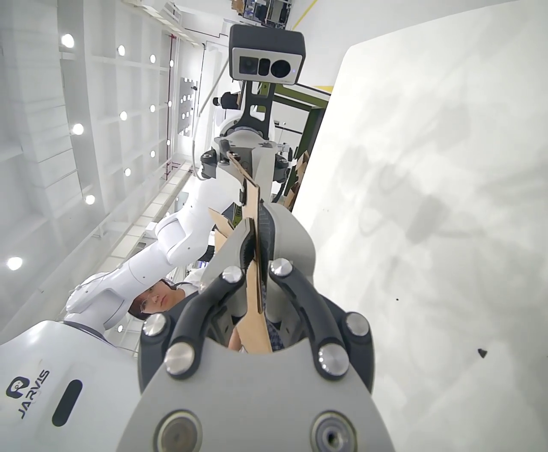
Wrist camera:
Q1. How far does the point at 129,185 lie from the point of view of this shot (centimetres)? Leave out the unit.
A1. 545.7

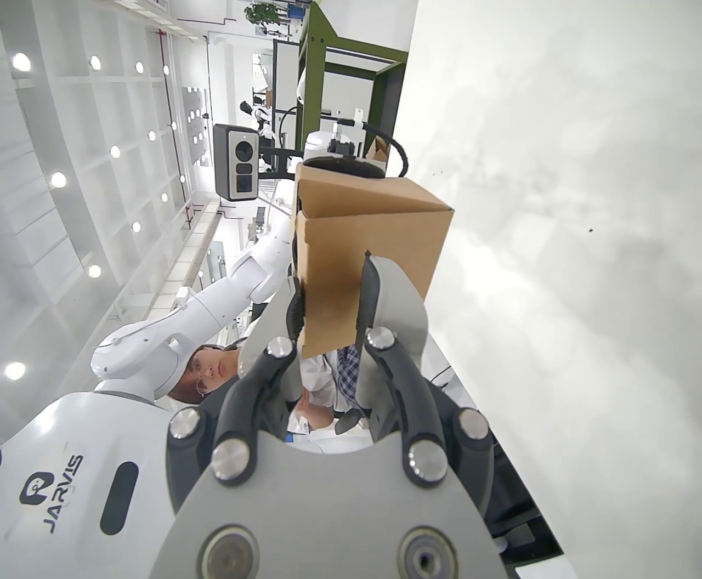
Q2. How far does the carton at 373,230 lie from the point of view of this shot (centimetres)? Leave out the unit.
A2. 12.5

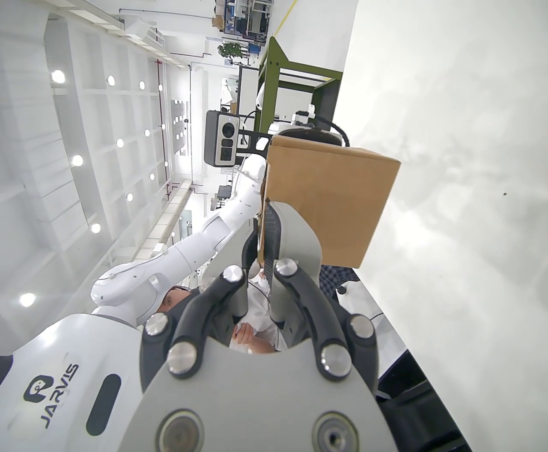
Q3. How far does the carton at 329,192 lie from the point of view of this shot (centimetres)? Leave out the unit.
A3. 14.6

